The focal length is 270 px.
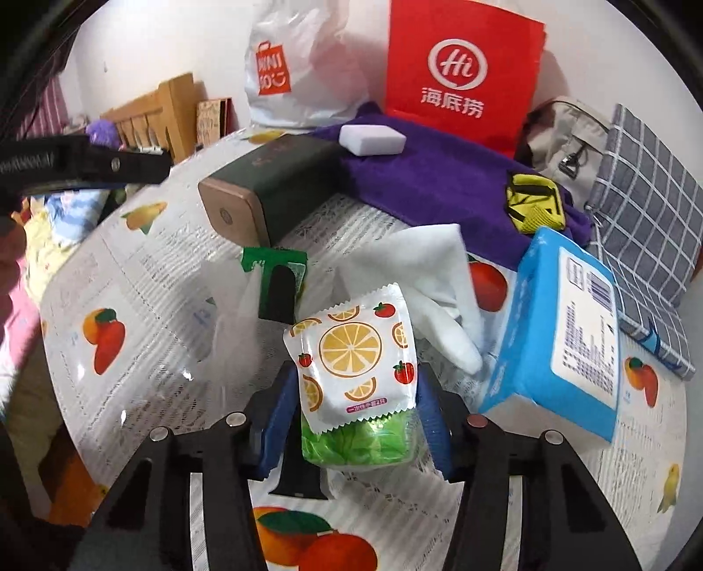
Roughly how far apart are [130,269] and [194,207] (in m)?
0.109

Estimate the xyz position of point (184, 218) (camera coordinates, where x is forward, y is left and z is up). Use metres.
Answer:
(0.260, 0.203, 0.094)

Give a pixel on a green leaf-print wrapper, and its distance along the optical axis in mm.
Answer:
(364,444), 111 mm

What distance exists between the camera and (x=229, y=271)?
17.8 centimetres

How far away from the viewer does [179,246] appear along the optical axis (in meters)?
0.233

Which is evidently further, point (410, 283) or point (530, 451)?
point (410, 283)

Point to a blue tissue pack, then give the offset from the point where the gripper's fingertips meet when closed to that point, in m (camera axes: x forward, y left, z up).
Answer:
(562, 333), offset (-0.005, -0.118, 0.016)

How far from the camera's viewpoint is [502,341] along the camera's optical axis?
18.6 centimetres

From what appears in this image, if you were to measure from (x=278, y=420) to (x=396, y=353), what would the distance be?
6.1 centimetres

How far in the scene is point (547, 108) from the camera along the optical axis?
0.855ft

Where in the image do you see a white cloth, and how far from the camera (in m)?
[426,281], 0.170 m

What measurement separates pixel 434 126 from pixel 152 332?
0.453 m

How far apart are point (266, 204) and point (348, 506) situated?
0.214m

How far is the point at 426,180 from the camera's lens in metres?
0.309

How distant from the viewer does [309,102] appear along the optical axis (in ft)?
1.147

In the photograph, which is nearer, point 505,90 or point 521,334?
point 521,334

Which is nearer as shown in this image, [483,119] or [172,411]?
[172,411]

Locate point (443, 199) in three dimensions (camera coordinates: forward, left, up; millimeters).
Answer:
(226, -78, 90)

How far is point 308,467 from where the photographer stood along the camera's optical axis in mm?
128

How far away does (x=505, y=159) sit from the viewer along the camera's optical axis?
320 mm
